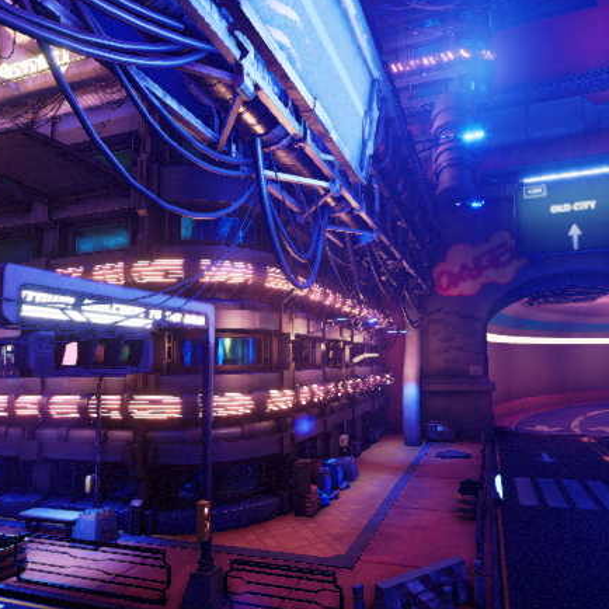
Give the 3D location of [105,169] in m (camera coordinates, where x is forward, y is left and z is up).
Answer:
(16.49, 6.86, 4.70)

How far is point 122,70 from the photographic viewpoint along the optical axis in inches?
304

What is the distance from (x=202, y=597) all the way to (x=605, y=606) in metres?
9.49

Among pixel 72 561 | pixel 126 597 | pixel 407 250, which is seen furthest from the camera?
pixel 407 250

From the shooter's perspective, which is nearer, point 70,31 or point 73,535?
point 70,31

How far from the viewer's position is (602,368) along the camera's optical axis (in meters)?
58.5

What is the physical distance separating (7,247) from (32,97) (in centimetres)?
643

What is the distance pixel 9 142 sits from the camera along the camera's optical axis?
48.1 ft

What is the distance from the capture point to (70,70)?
1807 centimetres

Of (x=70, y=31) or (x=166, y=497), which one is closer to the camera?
(x=70, y=31)

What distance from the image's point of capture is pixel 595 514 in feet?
52.0

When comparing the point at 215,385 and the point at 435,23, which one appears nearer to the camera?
the point at 215,385

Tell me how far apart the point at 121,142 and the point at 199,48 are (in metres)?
12.8

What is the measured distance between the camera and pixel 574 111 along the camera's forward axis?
33.0m

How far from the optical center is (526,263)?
31.7 meters

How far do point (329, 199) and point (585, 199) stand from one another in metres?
24.9

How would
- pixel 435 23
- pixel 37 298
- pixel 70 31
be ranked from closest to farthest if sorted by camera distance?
pixel 70 31
pixel 37 298
pixel 435 23

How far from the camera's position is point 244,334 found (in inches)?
682

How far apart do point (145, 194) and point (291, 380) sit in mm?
11260

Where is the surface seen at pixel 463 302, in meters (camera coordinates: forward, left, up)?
(33.08, -12.13, 0.11)

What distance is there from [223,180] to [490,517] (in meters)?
15.8

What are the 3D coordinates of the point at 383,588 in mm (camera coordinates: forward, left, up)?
(9289, -1717, -6084)

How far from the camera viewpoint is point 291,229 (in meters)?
19.1
